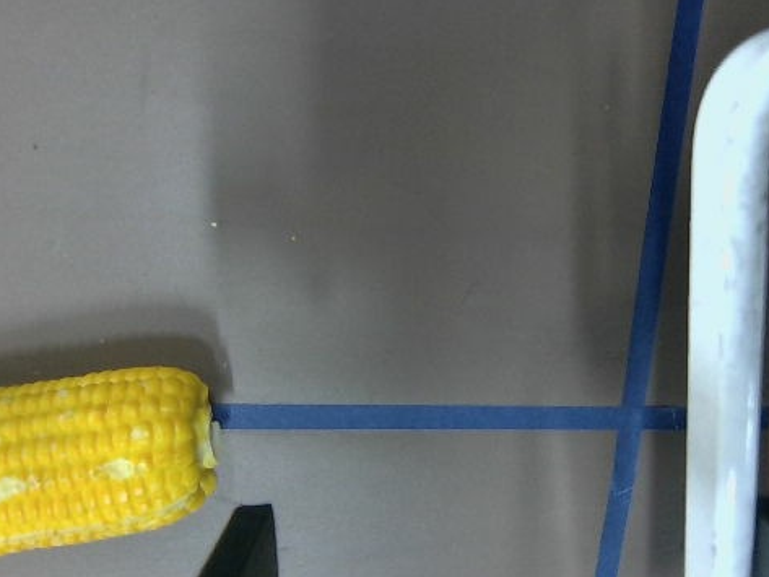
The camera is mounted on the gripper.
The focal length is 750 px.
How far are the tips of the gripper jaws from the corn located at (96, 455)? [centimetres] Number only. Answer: 12.6
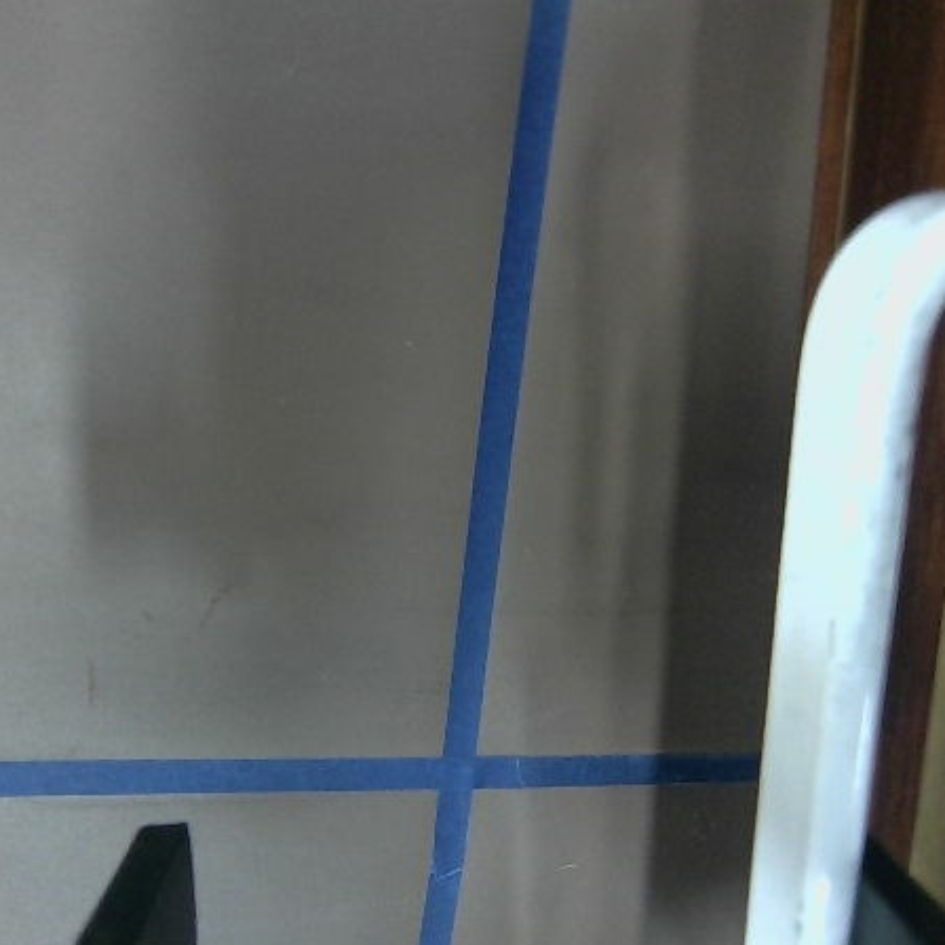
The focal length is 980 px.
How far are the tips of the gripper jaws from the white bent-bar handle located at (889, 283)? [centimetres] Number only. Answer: 10.6
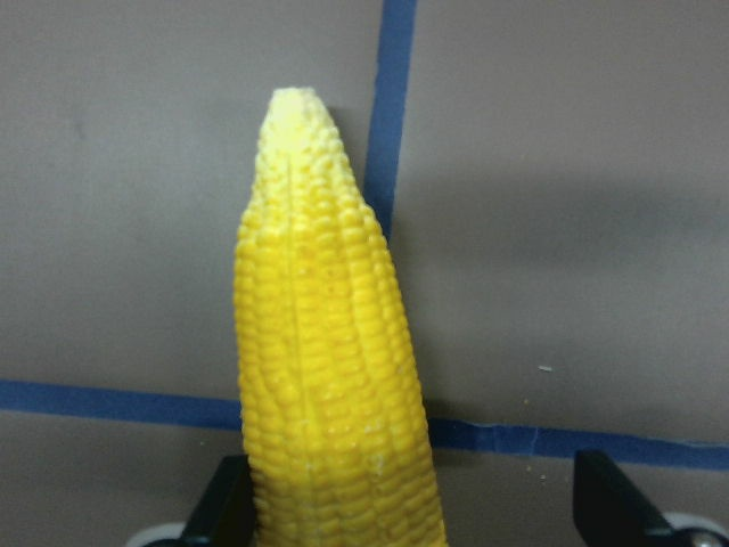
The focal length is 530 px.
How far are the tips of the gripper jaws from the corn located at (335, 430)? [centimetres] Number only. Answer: 4.4
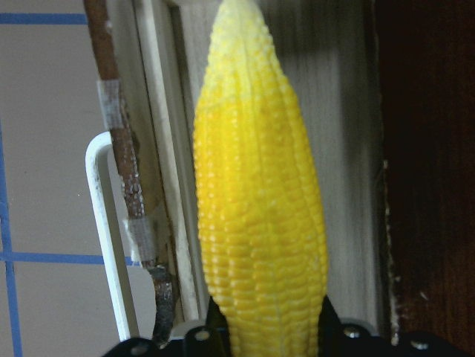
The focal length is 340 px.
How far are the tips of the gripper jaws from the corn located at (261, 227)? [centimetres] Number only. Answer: 6.1
